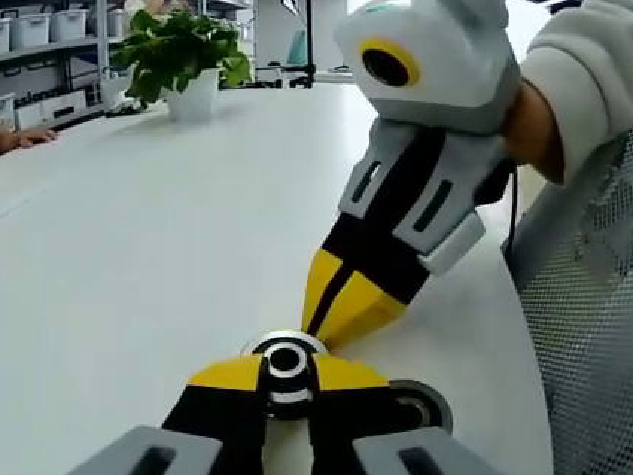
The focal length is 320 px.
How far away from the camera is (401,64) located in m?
0.110

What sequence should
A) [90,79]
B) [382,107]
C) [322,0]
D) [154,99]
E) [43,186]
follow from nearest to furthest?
1. [382,107]
2. [43,186]
3. [154,99]
4. [90,79]
5. [322,0]

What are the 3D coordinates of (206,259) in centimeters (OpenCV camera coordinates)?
(-8.2, 1.7, 22.4)

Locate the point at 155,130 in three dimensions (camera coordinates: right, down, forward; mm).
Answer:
(-370, -243, 625)

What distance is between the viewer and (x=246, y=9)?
3.471 m

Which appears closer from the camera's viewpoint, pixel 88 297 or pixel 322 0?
pixel 88 297

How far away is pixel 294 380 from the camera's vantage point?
0.378ft

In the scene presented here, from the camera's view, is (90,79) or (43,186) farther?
(90,79)

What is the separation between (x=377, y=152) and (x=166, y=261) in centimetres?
17.0

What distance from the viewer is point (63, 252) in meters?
0.218

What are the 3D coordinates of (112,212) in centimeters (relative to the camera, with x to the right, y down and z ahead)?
(-21.8, -2.4, 28.5)

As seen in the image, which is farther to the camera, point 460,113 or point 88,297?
point 88,297

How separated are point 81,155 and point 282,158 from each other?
43.5 cm

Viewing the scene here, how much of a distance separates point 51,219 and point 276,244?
27.7 centimetres

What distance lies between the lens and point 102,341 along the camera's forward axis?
14.8 cm

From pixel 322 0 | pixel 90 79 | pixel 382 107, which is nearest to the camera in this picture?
pixel 382 107

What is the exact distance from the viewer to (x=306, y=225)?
270mm

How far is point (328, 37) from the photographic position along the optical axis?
458.2cm

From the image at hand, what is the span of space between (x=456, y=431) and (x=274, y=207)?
0.792ft

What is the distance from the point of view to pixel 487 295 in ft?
0.631

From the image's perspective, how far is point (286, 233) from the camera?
10.17 inches

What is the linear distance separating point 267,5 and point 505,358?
230.42 inches

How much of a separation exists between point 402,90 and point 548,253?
18.2 centimetres
